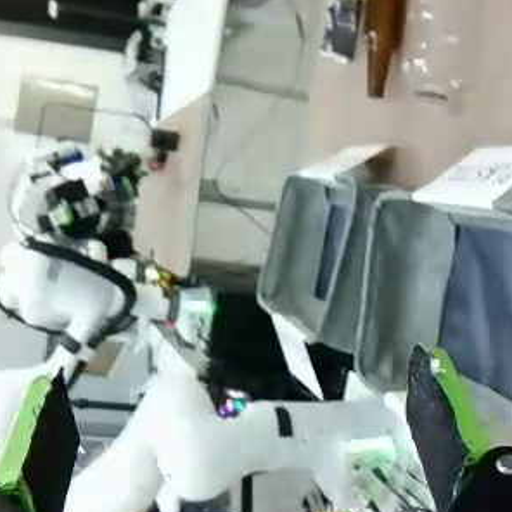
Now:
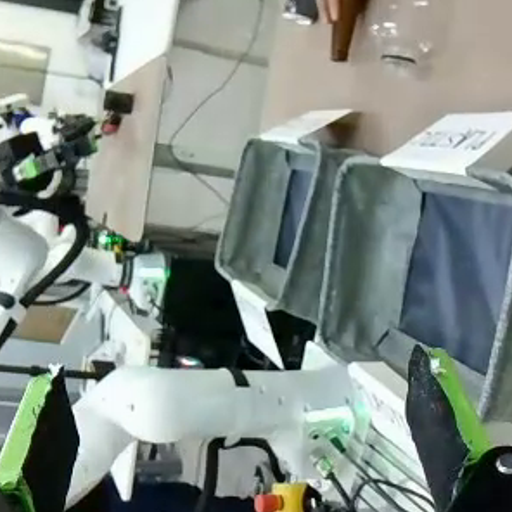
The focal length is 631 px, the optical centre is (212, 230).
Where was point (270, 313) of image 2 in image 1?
[310, 346]
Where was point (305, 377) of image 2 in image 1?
[345, 408]
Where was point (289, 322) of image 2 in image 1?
[331, 354]
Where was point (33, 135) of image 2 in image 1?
[79, 182]
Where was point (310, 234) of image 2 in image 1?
[348, 267]
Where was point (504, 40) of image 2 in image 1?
out of view
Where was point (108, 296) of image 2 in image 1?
[155, 330]
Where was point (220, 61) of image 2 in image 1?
[263, 97]
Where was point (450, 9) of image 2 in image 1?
[479, 44]
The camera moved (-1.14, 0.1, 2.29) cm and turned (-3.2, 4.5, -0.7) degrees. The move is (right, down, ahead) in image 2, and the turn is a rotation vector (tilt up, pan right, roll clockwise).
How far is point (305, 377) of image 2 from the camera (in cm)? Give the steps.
Match in image 1: (345, 408)
Lens distortion: too large to triangulate
Depth by eye ≈ 101.0 cm
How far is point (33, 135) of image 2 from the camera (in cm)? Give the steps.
Match in image 1: (79, 182)
Lens distortion: too large to triangulate
Depth by eye ≈ 89.4 cm
